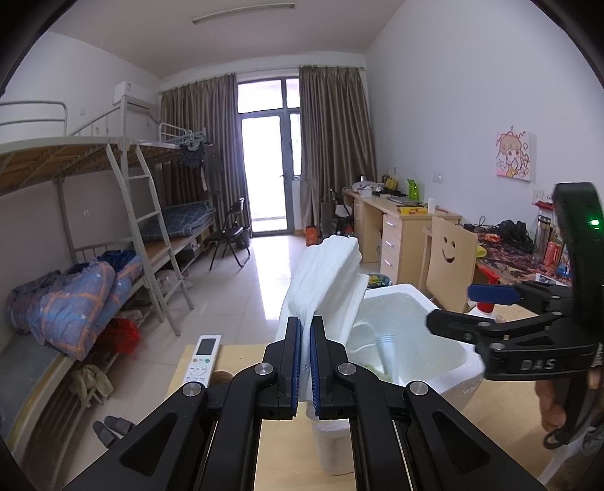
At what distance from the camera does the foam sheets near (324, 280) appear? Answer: About 140 mm
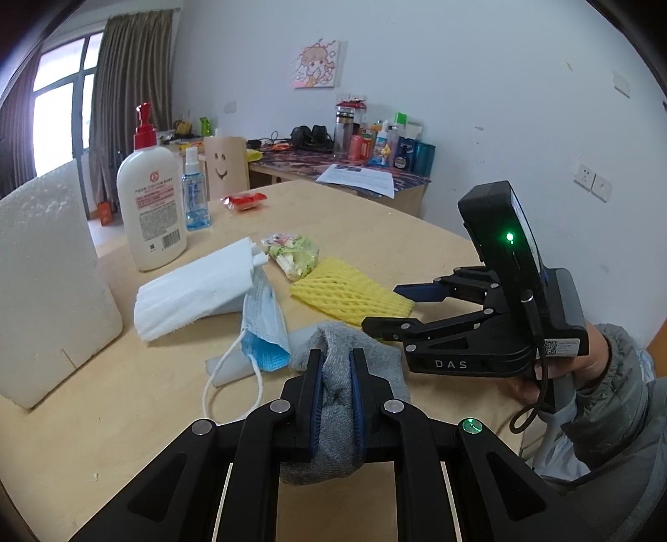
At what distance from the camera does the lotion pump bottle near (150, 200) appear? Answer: About 213 mm
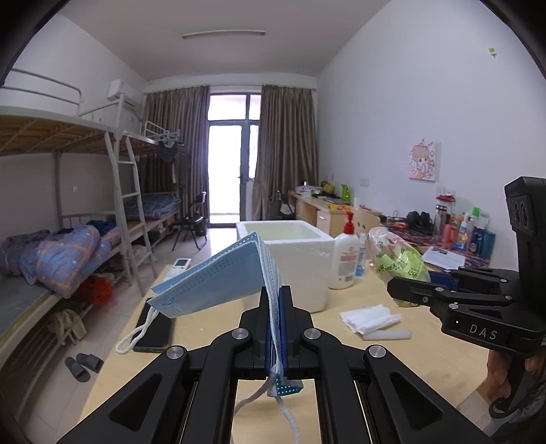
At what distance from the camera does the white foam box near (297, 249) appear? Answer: About 364 mm
